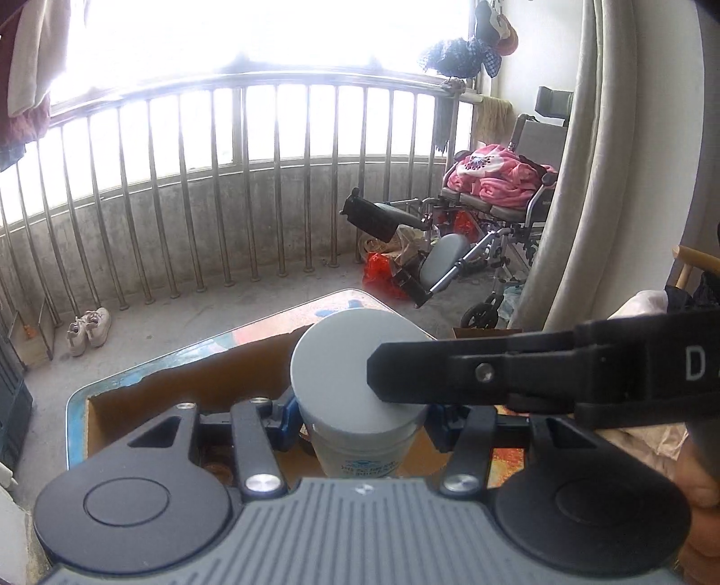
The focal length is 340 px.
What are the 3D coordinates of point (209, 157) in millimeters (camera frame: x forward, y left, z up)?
(1300, 691, 674)

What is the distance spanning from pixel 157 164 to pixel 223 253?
55.9 cm

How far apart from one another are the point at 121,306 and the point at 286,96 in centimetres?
130.1

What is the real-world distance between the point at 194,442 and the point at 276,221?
5.374 ft

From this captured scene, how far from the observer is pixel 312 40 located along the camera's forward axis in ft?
4.27

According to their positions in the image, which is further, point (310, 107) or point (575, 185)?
point (310, 107)

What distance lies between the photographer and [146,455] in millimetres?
62

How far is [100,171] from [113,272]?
19.96 inches

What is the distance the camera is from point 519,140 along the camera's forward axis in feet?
4.72

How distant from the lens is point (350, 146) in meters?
1.55

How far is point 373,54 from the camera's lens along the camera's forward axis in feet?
4.77

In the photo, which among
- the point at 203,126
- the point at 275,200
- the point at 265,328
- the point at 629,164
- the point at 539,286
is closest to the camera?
the point at 265,328

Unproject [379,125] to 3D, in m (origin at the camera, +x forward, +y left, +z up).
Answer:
(1.546, -0.086, 0.928)

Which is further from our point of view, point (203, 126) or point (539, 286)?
point (203, 126)

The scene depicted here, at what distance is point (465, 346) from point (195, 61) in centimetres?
180.1

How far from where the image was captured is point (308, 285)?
164.4 centimetres

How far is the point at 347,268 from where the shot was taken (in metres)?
1.81

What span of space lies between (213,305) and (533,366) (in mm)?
1567

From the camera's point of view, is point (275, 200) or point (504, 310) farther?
point (275, 200)

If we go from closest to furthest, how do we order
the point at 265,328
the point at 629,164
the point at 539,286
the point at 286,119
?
the point at 265,328, the point at 629,164, the point at 539,286, the point at 286,119

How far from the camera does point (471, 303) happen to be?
5.058 ft

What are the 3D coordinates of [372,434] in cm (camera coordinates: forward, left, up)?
(9.5, -0.3, -3.8)

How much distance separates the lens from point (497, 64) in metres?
1.14
